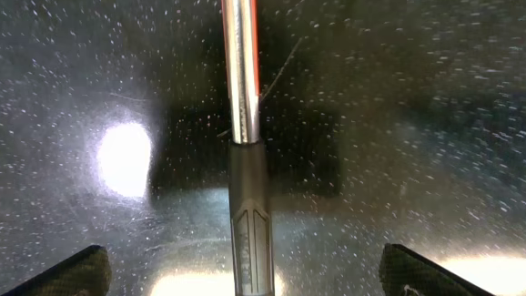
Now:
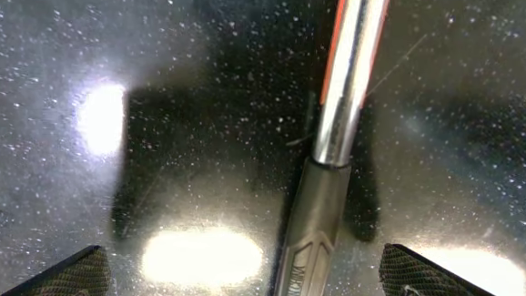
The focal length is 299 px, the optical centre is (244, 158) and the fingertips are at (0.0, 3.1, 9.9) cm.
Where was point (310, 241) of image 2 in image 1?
[245, 209]
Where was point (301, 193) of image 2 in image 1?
[231, 171]
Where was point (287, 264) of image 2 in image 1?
[234, 234]
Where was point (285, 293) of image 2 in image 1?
[239, 262]
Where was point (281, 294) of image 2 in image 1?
[237, 264]
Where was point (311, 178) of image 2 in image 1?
[234, 156]
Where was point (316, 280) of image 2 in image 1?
[259, 243]
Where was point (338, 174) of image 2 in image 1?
[253, 149]
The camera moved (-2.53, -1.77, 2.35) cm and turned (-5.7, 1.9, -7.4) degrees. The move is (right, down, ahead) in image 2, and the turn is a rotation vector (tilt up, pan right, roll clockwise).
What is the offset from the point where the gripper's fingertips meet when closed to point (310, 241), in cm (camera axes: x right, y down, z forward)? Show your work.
Match in image 1: (245, 209)
Lens distortion: small
Corrected for the turn = (245, 209) rotated by (5.7, -1.9, 7.4) degrees = (231, 178)
Shift in x = 231 - 310 = -79 px
Pixels from centre = 231 - 244 = -13 px
Depth = (focal length × move right - pixels from centre × move ahead) / shift = (299 × (-2.53) - (-13) × 2.35) / (-79) = (-756.47 - (-30.55)) / (-79) = -725.92 / (-79) = 9.2 cm
Right of the camera = (x - centre x) × depth / focal length = (310 - 244) × 9.2 / 299 = 2.0 cm
Down from the camera = (y - centre y) × depth / focal length = (241 - 158) × 9.2 / 299 = 2.6 cm
From the fingertips = (right, down, depth) - fingertips = (2.0, 2.6, 9.2) - (0.0, 3.1, 9.9) = (2.0, -0.5, -0.7) cm
Between the fingers? yes
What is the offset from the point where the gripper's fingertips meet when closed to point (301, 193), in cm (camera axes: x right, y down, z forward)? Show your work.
Match in image 1: (231, 171)
Lens distortion: small
Corrected for the turn = (231, 171) rotated by (5.7, -1.9, 7.4) degrees = (221, 139)
Shift in x = 221 - 301 = -80 px
Pixels from centre = 221 - 244 = -23 px
Depth = (focal length × move right - pixels from centre × move ahead) / shift = (299 × (-2.53) - (-23) × 2.35) / (-80) = (-756.47 - (-54.05)) / (-80) = -702.42 / (-80) = 8.8 cm
Right of the camera = (x - centre x) × depth / focal length = (301 - 244) × 8.8 / 299 = 1.7 cm
Down from the camera = (y - centre y) × depth / focal length = (193 - 158) × 8.8 / 299 = 1.0 cm
From the fingertips = (right, down, depth) - fingertips = (1.7, 1.0, 8.8) - (0.0, 3.1, 9.9) = (1.7, -2.1, -1.1) cm
Between the fingers? no
